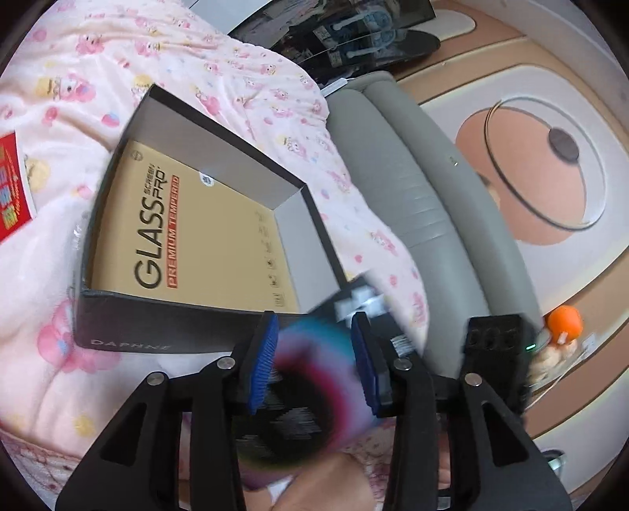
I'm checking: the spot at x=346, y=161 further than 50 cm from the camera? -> yes
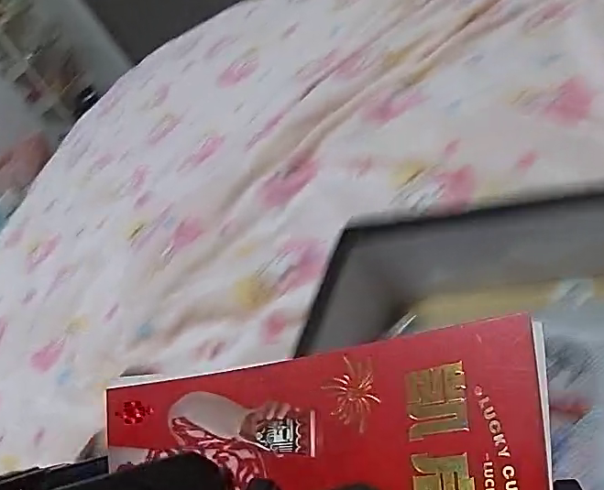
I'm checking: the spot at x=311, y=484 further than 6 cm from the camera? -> yes
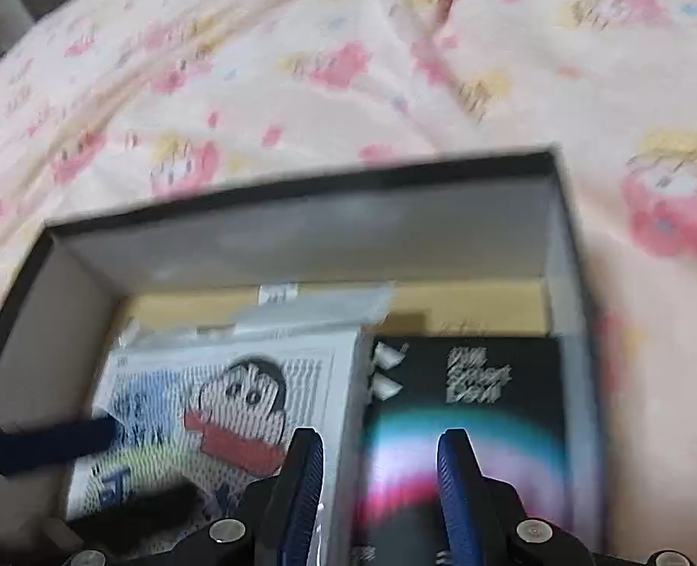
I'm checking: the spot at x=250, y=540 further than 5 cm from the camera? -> yes
